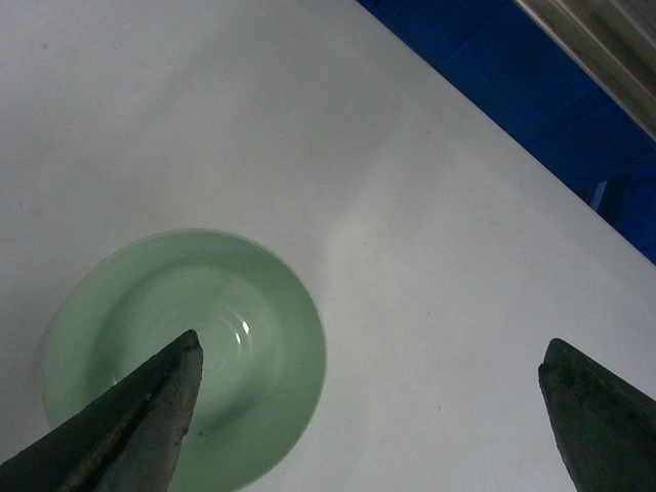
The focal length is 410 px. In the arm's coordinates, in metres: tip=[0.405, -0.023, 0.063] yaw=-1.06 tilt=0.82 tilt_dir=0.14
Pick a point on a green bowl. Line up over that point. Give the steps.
Green bowl: pixel (232, 354)
Where the gripper would land: (262, 347)
Offset right in the image ≈ -0.016 m
Offset up in the image ≈ -0.004 m
Image right, in the arm's axes = (cos(yaw), sin(yaw)) = (cos(-1.06), sin(-1.06)) = (0.489, -0.872)
Image up, in the arm's axes = (-sin(yaw), cos(yaw)) = (0.872, 0.489)
Move = offset right × image right + offset up × image up = -0.016 × (0.489, -0.872) + (-0.004) × (0.872, 0.489) = (-0.011, 0.012) m
Goal = tip + move = (0.405, -0.023) + (-0.011, 0.012) = (0.394, -0.011) m
Distance to move = √((-0.011)² + 0.012²) = 0.016 m
Lined up to begin with (within 0.02 m)? 0.016 < 0.02, so yes
